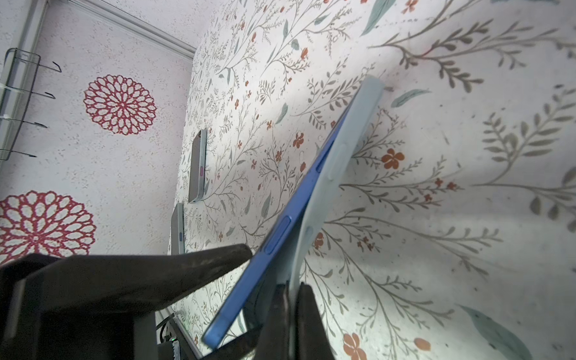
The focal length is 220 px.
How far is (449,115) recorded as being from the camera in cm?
11.9

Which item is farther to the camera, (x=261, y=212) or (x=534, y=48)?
(x=261, y=212)

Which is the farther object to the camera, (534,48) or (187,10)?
(187,10)

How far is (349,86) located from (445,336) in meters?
0.167

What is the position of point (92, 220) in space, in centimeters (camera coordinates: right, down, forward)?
(-52.4, 10.1, 59.9)

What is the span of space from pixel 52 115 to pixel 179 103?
311mm

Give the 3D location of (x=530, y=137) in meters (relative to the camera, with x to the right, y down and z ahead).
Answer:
(0.109, -0.018, 0.093)

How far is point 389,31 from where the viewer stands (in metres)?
0.156

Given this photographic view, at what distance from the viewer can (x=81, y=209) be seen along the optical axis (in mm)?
587

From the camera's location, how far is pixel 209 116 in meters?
0.492

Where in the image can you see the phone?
(281,227)

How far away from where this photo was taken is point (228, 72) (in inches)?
16.89

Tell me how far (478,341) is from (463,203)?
2.37 inches

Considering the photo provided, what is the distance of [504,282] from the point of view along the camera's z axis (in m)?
0.095

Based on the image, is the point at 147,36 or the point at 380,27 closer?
the point at 380,27

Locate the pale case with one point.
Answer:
[342,146]

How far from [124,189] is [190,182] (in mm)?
293

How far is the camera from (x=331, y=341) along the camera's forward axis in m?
0.164

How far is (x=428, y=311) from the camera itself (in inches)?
4.62
